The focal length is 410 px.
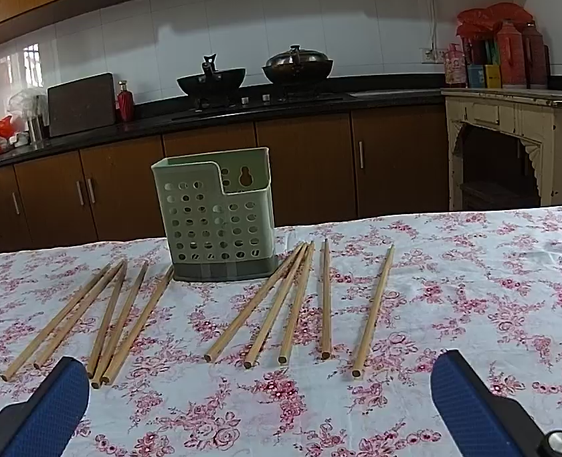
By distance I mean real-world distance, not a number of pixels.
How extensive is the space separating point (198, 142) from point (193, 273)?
1.22 meters

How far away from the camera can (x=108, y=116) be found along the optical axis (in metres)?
2.05

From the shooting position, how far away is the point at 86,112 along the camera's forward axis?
204.2 cm

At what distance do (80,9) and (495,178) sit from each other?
219.3 centimetres

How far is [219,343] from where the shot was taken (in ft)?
1.19

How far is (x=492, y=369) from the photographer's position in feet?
0.93

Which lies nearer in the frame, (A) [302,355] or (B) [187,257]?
(A) [302,355]

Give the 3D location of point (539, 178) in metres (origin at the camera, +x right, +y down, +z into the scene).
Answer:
(0.665, -0.132, 0.907)

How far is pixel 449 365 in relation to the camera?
4.06 inches

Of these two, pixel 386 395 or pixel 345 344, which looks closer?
pixel 386 395

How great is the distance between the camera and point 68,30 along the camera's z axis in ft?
6.44

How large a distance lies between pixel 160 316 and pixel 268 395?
0.18 metres

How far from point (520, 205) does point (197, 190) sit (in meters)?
1.17

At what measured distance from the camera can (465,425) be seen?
0.09 meters

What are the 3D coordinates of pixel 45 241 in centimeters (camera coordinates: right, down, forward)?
(-112.3, 5.8, 174.4)

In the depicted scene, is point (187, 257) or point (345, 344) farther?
point (187, 257)

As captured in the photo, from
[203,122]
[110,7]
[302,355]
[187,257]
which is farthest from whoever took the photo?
[110,7]

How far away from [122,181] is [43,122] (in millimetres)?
922

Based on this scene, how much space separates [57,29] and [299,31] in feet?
4.61

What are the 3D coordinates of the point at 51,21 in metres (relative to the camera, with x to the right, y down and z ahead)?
(-1.296, -1.203, 1.889)

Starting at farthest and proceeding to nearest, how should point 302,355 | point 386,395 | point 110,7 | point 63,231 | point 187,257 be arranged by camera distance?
point 110,7, point 63,231, point 187,257, point 302,355, point 386,395

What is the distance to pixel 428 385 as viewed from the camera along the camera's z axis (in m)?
0.28

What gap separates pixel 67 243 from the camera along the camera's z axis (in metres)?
1.75
